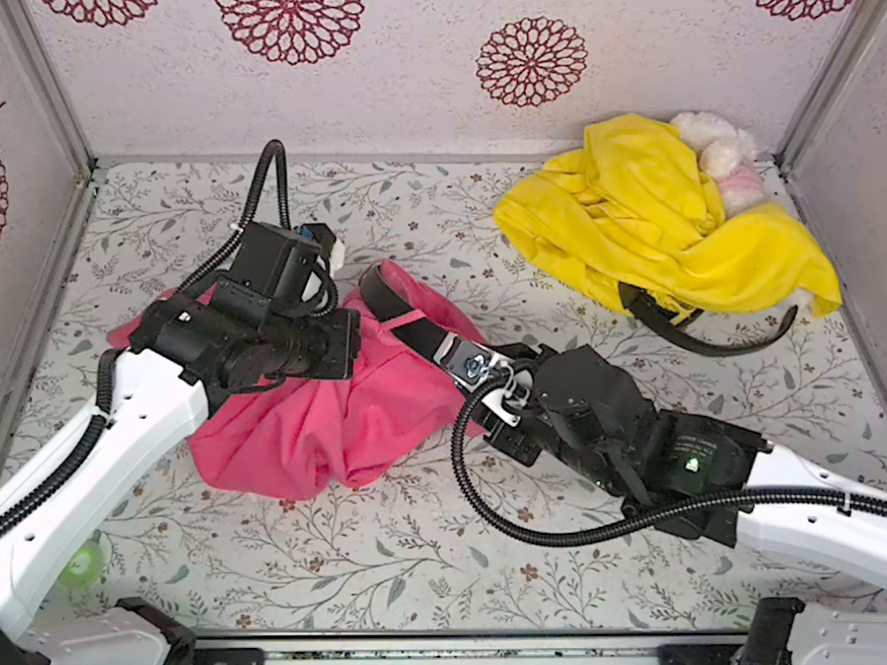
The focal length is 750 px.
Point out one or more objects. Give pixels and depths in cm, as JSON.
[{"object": "white pink plush toy", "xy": [727, 151], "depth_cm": 102.5}]
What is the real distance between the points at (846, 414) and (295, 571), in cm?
71.1
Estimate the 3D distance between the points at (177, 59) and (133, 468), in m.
0.774
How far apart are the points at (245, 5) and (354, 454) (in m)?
0.638
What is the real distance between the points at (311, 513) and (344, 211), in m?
0.466
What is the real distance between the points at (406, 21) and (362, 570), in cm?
72.9
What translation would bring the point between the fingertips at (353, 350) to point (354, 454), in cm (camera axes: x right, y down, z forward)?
-0.1, 12.1, 3.4
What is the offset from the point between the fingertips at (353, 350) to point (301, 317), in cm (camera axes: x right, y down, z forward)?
-3.8, -4.9, -12.5
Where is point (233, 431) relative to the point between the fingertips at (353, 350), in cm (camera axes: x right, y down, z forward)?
-14.1, 10.2, 5.8
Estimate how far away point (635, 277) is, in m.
0.995
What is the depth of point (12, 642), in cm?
42.4
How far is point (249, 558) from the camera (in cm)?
84.1
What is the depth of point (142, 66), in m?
1.134
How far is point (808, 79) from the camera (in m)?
1.161
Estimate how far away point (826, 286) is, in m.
0.961
